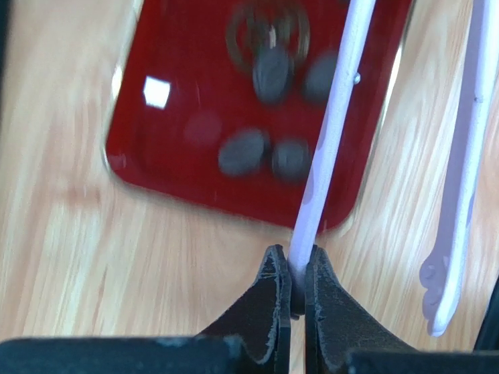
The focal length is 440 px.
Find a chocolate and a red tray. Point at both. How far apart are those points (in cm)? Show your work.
Chocolate: pixel (243, 152), depth ≈ 27.0 cm
Red tray: pixel (179, 32), depth ≈ 28.6 cm
Gap in the image plane ≈ 9.3 cm
Depth gap = 28.6 - 27.0 = 1.6 cm
Total distance = √(gap in the image plane² + depth gap²) = √(9.3² + 1.6²) = 9.4 cm
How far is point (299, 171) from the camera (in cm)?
26.8
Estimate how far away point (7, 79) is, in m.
0.30
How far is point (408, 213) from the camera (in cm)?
28.1
